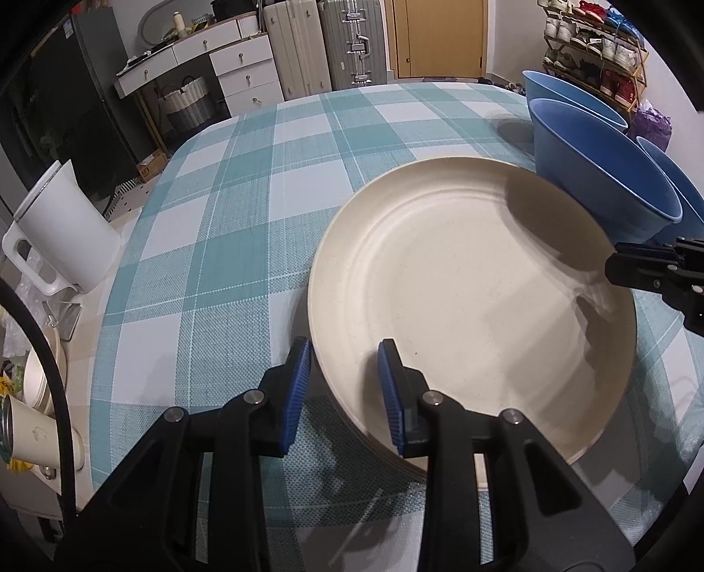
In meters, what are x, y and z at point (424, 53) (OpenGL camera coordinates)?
(0.771, 2.131, -1.863)

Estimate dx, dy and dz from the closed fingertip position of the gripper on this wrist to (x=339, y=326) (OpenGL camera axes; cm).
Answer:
(-0.3, 0.8, -0.5)

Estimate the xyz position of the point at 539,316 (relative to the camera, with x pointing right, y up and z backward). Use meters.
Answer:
(0.131, -0.029, -0.144)

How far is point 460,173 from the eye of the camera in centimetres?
18.9

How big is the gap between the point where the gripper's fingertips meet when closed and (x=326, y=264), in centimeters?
4.5

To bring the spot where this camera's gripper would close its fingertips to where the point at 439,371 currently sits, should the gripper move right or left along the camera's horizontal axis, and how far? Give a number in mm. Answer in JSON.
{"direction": "right", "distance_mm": 52}

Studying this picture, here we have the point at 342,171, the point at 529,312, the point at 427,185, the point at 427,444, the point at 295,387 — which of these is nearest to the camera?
the point at 427,444

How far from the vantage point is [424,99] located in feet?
1.322

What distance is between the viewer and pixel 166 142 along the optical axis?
162.1 cm

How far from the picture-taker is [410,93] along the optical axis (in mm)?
423

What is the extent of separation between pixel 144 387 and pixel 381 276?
208 millimetres

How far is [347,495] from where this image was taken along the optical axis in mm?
112

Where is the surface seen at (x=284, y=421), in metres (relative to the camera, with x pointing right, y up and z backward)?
(-0.018, -0.043, -0.068)

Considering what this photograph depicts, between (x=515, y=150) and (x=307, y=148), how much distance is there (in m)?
0.285

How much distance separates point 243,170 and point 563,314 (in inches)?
14.64

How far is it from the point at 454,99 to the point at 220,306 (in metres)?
0.515

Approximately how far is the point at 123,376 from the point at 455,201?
32.1 cm

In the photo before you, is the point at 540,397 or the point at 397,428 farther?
the point at 540,397

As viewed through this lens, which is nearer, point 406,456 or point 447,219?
point 406,456

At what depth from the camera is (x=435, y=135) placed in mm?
314

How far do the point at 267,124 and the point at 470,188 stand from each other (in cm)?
36.6

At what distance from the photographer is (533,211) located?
0.175 metres

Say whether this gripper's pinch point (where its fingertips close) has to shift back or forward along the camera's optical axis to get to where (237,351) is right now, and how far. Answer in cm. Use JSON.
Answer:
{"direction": "forward", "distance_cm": 4.3}

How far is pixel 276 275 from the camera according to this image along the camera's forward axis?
208mm

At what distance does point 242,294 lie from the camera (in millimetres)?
202

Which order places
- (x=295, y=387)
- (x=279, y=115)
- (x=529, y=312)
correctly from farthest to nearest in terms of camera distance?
(x=279, y=115) > (x=529, y=312) > (x=295, y=387)
